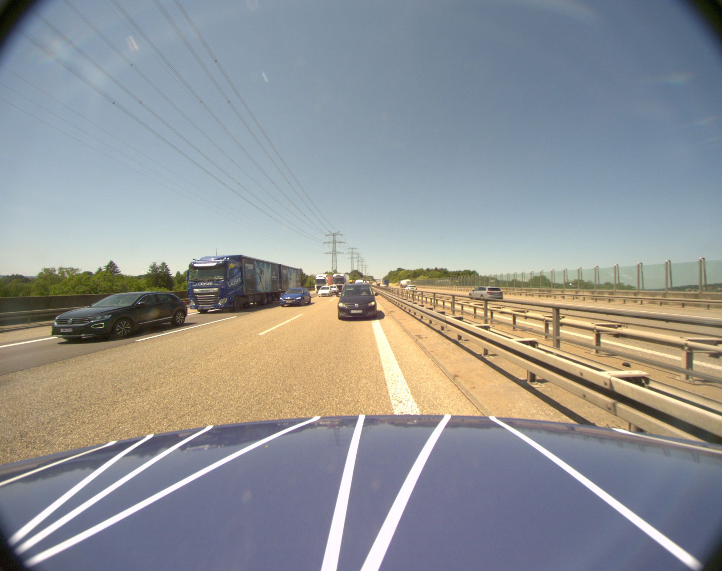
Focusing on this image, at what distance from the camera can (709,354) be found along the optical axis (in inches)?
129

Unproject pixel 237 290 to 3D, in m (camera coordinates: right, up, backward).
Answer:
(-8.47, -0.16, -17.20)

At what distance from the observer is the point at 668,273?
65.4 ft

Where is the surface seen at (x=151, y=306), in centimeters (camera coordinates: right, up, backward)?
(-820, -71, -986)

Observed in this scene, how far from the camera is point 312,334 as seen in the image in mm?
8918

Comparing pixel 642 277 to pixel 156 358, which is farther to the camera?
pixel 642 277

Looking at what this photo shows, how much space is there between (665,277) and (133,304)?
112 ft

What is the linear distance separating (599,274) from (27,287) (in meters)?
122

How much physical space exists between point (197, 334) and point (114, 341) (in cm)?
227

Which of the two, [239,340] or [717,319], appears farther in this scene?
[717,319]

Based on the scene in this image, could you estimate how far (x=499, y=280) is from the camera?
45529 mm

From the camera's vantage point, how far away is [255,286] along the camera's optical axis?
65.3 ft

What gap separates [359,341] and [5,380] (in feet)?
24.3

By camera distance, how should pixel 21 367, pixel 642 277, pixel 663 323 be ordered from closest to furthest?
pixel 21 367 → pixel 663 323 → pixel 642 277

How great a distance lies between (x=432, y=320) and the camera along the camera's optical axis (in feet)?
23.8

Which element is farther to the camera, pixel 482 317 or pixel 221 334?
pixel 482 317

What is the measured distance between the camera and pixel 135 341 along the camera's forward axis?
8513 mm

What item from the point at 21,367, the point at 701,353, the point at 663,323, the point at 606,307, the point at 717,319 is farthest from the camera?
the point at 606,307

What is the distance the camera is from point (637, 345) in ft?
13.2

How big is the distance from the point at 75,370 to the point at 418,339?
809 centimetres

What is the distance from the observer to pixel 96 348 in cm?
766

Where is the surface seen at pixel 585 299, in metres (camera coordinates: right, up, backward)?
(23.52, -1.22, -26.72)

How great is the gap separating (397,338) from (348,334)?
1771 millimetres
